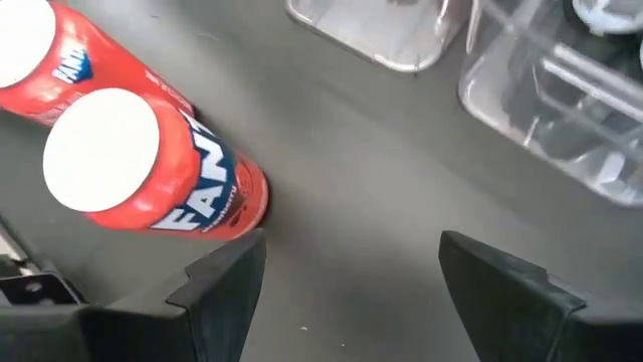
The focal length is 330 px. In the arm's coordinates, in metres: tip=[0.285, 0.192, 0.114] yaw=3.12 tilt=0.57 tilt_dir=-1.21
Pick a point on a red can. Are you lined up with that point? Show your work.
Red can: pixel (142, 170)
Where the gripper would land: (378, 239)
Gap right in the image: about -0.089 m
Gap up in the image: about 0.028 m
Image right, in the arm's axes = (cos(yaw), sin(yaw)) = (cos(3.12), sin(3.12)) = (-1.000, 0.022)
Image up, in the arm's axes = (-sin(yaw), cos(yaw)) = (-0.022, -1.000)
Move = gap right * image right + gap up * image up = -0.089 * (-1.000, 0.022) + 0.028 * (-0.022, -1.000) = (0.088, -0.030) m
Target = tip + move = (0.285, 0.192) + (0.088, -0.030) = (0.373, 0.162) m
Distance to move = sqrt(0.088^2 + (-0.030)^2) = 0.093 m
Lined up (within 0.02 m)? 0.093 >= 0.02, so no
